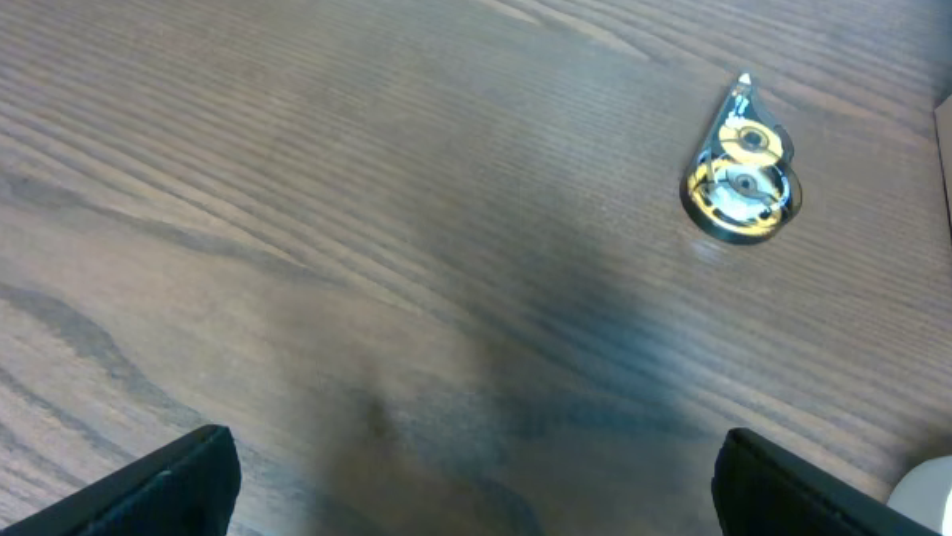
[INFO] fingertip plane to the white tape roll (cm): 4.1
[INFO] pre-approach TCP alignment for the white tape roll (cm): 14.2 right, 5.7 down
